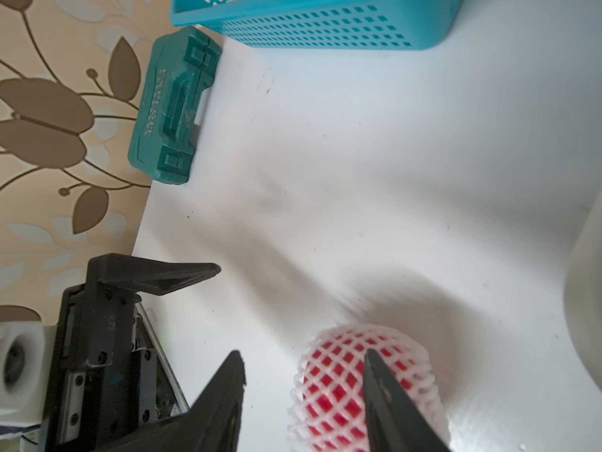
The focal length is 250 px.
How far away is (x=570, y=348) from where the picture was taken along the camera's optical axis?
0.445 ft

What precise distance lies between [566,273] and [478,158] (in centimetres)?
7.7

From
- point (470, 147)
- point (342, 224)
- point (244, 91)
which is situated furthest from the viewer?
point (244, 91)

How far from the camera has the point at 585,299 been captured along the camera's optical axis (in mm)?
134

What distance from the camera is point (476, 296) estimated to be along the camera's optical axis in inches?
6.40

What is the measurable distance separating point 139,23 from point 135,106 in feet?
0.496

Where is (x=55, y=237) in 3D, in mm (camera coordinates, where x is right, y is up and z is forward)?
(-531, -24, 539)

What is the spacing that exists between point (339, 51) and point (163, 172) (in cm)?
31.3

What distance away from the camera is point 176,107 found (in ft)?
1.382

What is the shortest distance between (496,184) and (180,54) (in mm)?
449

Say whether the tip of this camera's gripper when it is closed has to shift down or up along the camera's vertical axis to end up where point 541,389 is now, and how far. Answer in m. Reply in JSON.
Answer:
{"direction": "down", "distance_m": 0.034}

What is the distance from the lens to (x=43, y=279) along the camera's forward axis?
549 millimetres

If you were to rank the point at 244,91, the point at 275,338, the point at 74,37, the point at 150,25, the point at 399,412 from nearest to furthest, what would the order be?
the point at 399,412
the point at 275,338
the point at 244,91
the point at 74,37
the point at 150,25

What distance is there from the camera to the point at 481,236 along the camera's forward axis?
16.4 centimetres

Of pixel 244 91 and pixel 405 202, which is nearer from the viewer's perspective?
pixel 405 202

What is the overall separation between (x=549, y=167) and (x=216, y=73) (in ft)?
1.432

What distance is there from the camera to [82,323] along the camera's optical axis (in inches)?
7.04

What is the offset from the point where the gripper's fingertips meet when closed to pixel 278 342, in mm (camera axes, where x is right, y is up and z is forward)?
(-23, -62, 165)

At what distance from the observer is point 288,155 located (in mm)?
280

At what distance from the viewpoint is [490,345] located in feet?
0.511

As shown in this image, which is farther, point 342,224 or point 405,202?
point 342,224

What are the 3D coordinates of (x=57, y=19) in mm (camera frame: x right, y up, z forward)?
(-433, 340, 435)

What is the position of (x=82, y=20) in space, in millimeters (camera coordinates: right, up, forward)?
(-407, 355, 458)

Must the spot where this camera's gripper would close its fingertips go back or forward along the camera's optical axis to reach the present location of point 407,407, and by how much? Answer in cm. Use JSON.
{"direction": "back", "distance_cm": 2.6}

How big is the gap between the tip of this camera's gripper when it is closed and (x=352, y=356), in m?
0.072

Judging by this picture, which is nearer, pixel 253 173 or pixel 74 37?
pixel 253 173

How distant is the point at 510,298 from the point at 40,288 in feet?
2.661
